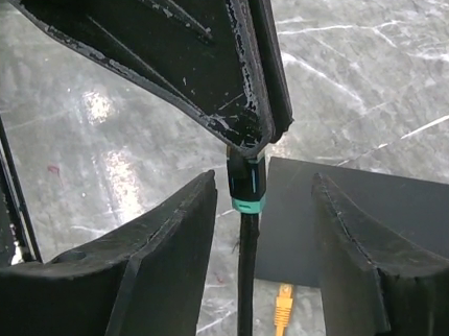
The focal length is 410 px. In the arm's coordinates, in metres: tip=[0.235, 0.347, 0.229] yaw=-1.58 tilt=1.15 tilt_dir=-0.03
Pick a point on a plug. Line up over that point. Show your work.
Plug: pixel (246, 187)
Where the gripper would land: (261, 183)
Offset right in the image: about -0.005 m
Offset up in the image: about -0.002 m
Image right, in the arm's axes = (cos(yaw), sin(yaw)) = (cos(-1.58), sin(-1.58)) = (-0.009, -1.000)
Image up, in the arm's axes = (-sin(yaw), cos(yaw)) = (1.000, -0.009)
Move = offset right * image right + offset up * image up = -0.005 * (-0.009, -1.000) + (-0.002) * (1.000, -0.009) = (-0.002, 0.005) m
Target = tip + move = (0.235, 0.347) + (-0.002, 0.005) = (0.233, 0.352) m
Distance to move = sqrt((-0.002)^2 + 0.005^2) = 0.005 m
Already lined up (within 0.02 m)? 0.005 < 0.02, so yes
